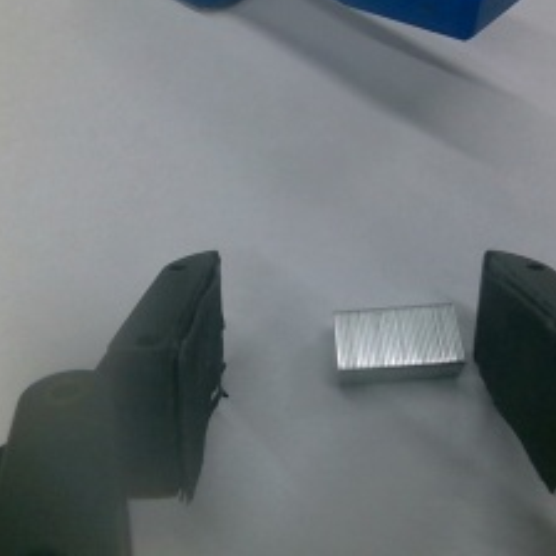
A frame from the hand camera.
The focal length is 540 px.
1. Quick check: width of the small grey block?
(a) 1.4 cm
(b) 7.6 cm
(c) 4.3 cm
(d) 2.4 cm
(a)
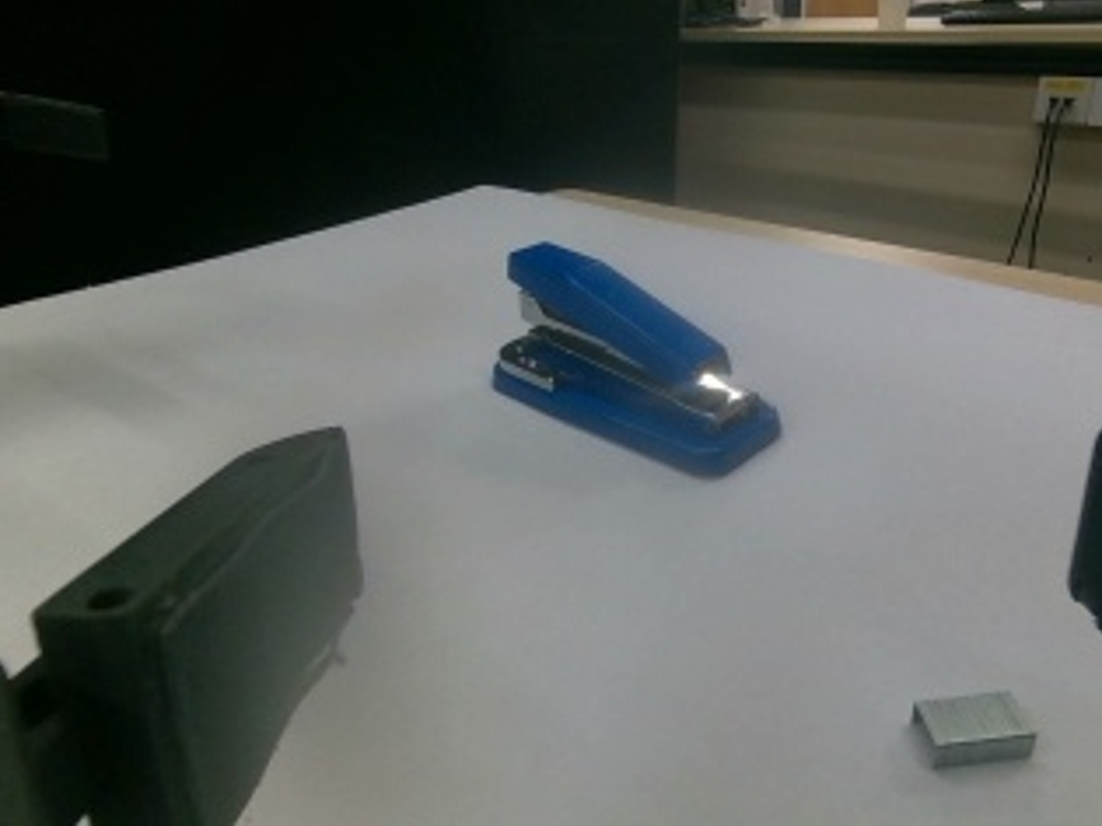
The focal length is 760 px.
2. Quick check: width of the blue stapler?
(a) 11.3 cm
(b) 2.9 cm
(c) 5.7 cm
(c)
